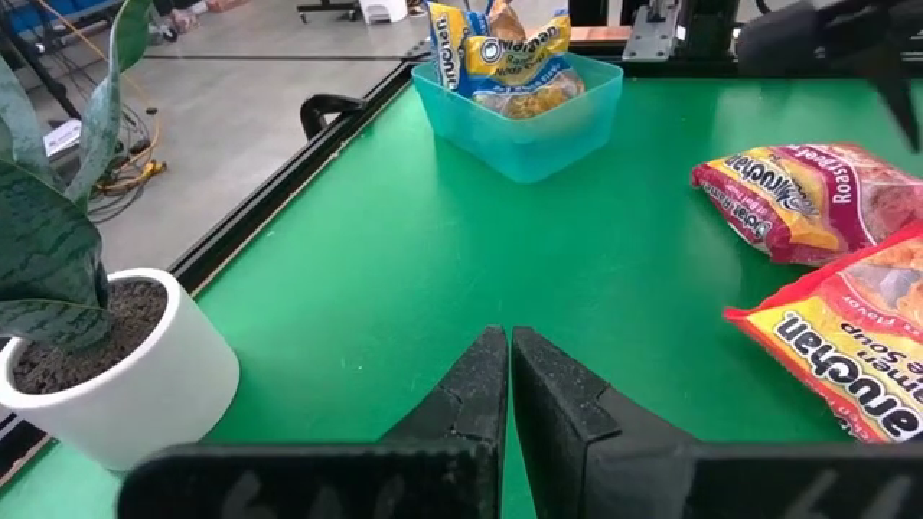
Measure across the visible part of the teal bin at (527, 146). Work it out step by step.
True size ≈ 18.4 cm
Edge pixels: (432, 126), (615, 113)
Apparent size = √((615 - 432)² + (126 - 113)²) = 183 px
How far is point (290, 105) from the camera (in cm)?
280.5
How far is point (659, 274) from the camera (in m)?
0.316
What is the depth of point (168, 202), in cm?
219.1
